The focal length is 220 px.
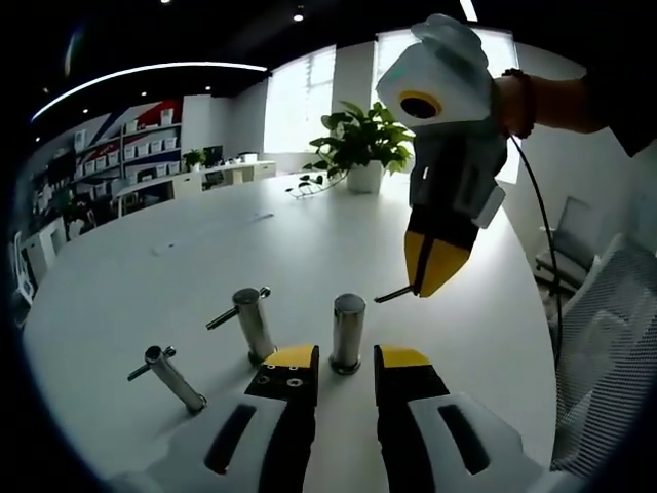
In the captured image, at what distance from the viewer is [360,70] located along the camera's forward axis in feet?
6.885

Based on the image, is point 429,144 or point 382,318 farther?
point 382,318

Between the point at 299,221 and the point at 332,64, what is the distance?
10.980 ft

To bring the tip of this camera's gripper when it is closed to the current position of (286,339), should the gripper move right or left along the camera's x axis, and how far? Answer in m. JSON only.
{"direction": "left", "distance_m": 0.052}

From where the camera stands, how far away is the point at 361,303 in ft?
0.427

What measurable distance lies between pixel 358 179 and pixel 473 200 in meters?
0.669

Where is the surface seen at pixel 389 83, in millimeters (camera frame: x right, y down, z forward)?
(29, -101, 102)

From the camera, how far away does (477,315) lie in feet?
0.681

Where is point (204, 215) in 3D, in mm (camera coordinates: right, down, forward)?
(-372, -95, 502)

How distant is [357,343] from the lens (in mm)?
140

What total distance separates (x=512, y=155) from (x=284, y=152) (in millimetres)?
3476

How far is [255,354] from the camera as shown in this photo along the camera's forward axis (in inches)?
5.64

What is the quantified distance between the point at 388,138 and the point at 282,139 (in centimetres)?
345.5

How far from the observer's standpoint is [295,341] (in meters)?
0.177

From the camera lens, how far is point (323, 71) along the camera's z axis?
251.3cm

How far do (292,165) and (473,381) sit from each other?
385.4 cm

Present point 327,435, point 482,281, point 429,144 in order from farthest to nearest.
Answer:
point 482,281 > point 429,144 > point 327,435

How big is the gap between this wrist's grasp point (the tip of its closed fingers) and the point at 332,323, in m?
0.087

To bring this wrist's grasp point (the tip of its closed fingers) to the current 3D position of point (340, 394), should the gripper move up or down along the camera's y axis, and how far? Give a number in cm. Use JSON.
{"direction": "down", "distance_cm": 4.6}

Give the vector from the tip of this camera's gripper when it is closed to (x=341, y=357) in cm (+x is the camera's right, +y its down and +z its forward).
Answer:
(-0.4, 2.1, 3.0)

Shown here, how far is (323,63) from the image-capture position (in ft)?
8.057

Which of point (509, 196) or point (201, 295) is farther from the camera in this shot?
point (509, 196)

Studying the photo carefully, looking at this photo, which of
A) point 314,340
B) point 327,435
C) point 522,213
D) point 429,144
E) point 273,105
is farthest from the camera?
point 273,105

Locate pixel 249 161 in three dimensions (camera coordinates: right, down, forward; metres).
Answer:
(-1.664, -1.602, 3.469)

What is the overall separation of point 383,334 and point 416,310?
0.176 feet

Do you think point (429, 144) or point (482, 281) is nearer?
point (429, 144)

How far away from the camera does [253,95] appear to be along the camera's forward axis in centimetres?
365.0
